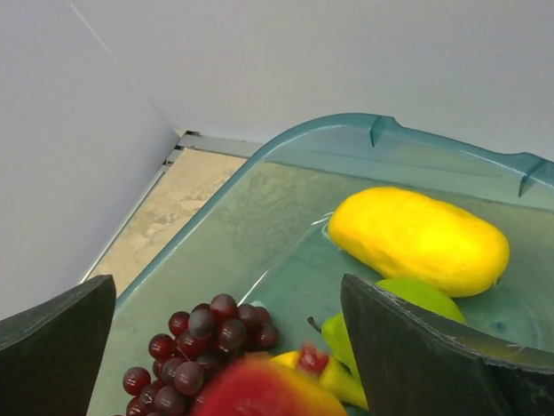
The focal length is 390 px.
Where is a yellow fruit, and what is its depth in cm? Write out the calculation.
Location: (404, 231)
Endpoints: (334, 212), (504, 269)
Size in the image = √((504 - 334)² + (269 - 212)²) = 179 px
Actual size ≈ 11.0 cm
Depth = focal length × actual size / size in the image = 390 × 11.0 / 179 = 24.0 cm
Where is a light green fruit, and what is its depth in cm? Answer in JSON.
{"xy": [412, 289], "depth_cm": 21.3}
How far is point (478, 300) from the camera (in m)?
0.25
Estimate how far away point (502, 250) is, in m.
0.22
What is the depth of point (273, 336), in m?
0.28
